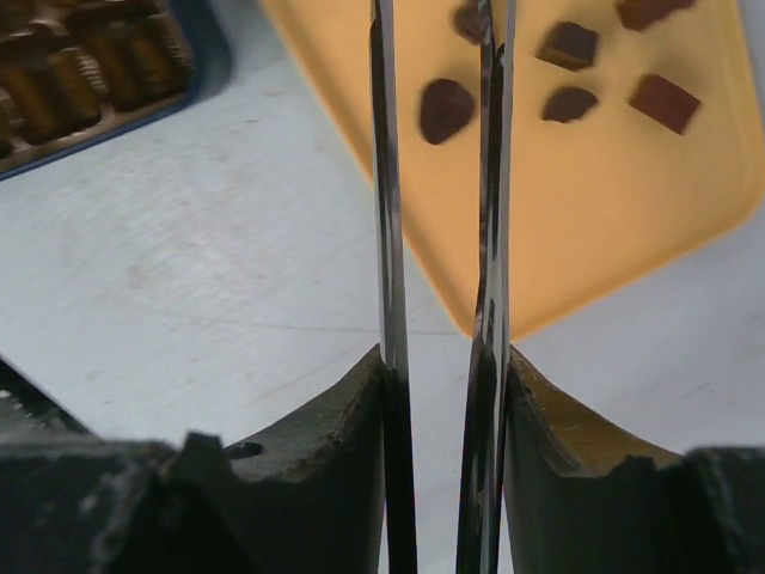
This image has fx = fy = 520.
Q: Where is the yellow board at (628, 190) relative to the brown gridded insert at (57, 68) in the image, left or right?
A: Right.
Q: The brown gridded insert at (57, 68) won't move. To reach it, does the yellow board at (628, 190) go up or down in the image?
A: Up.
